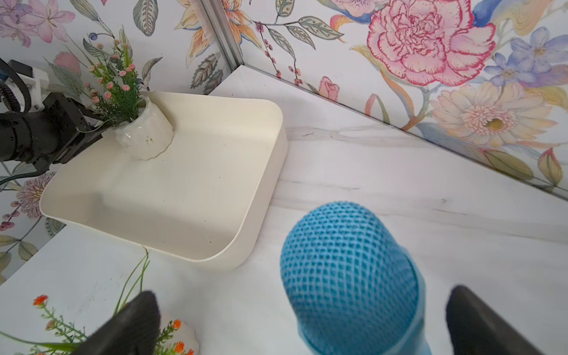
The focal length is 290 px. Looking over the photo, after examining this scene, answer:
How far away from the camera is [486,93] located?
0.334m

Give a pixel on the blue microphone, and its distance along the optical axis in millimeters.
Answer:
[350,280], 89 millimeters

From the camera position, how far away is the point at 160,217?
50.0 cm

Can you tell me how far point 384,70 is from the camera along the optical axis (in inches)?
16.37

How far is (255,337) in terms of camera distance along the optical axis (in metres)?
0.372

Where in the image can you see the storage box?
(186, 192)

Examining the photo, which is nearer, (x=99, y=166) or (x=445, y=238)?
(x=445, y=238)

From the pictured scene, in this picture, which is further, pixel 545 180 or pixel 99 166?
pixel 99 166

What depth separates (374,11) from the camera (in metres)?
0.355

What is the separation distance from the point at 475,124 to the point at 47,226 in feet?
2.436

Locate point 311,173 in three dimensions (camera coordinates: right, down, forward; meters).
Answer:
(0.046, -0.010, 0.470)

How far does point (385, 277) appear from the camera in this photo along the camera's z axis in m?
0.090

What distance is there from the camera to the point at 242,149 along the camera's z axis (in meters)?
0.528

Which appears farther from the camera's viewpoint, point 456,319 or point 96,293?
point 96,293

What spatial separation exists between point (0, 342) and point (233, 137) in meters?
0.436

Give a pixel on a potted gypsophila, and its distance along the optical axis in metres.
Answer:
(145,134), 0.517 metres

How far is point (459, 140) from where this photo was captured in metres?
0.414

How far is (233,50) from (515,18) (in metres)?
0.533

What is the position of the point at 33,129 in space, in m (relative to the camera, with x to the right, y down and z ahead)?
(-0.317, -0.058, 0.377)

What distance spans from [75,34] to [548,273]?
2.354ft
